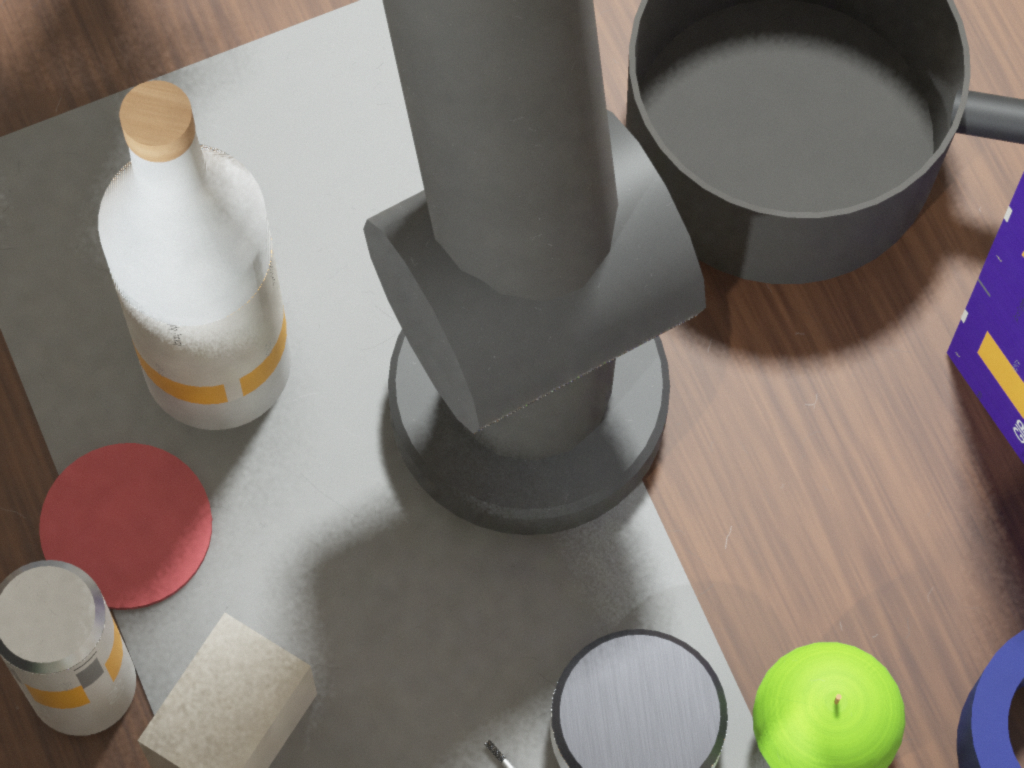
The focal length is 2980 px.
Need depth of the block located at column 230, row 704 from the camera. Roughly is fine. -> About 1.4 metres from the camera.
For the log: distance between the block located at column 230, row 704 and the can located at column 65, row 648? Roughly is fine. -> It's about 0.1 metres.
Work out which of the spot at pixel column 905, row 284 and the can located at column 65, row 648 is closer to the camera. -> The can located at column 65, row 648, it seems.
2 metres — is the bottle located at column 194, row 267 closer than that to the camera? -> Yes
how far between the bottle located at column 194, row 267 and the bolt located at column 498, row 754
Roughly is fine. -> 0.3 metres or so.
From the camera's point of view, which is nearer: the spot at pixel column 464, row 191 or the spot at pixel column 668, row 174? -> The spot at pixel column 464, row 191 is closer to the camera.
